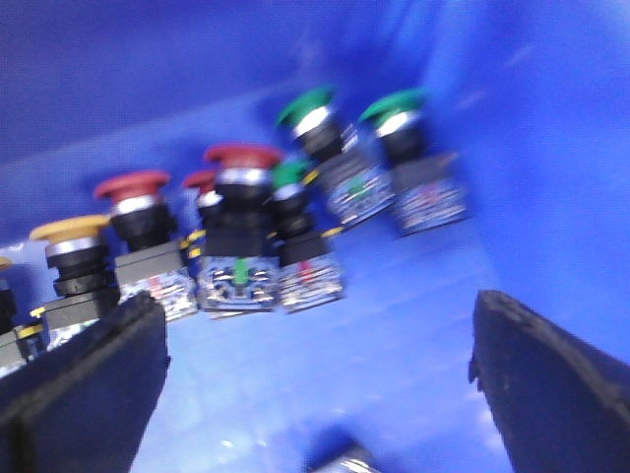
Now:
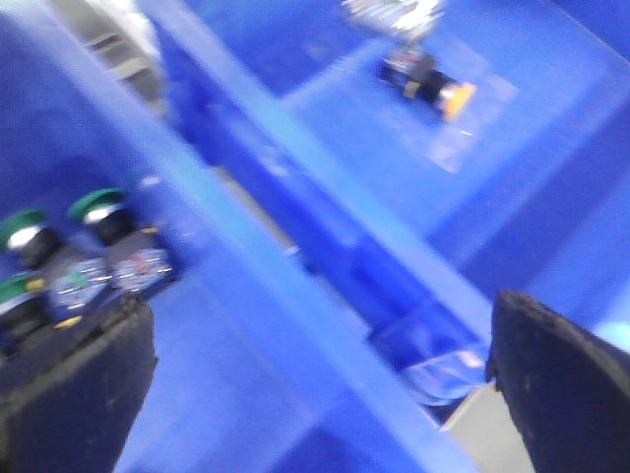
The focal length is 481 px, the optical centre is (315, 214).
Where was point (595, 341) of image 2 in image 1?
on the gripper
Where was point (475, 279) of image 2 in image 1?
out of view
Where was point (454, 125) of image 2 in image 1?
out of view
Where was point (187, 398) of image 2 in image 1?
[429, 362]
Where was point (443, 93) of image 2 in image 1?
out of view
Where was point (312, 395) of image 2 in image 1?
out of view
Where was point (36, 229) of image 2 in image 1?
[327, 113]
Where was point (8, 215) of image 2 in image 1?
[283, 83]
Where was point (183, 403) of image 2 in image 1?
[423, 366]
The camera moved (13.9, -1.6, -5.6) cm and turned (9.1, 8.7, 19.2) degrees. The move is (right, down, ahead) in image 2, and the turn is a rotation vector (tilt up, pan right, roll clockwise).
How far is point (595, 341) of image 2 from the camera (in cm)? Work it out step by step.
Match in image 1: it moves with the camera, so can't triangulate
Depth by eye: about 7.7 cm
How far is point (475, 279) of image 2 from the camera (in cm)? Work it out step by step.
Match in image 1: out of view, so can't triangulate
Depth by eye: about 38.3 cm
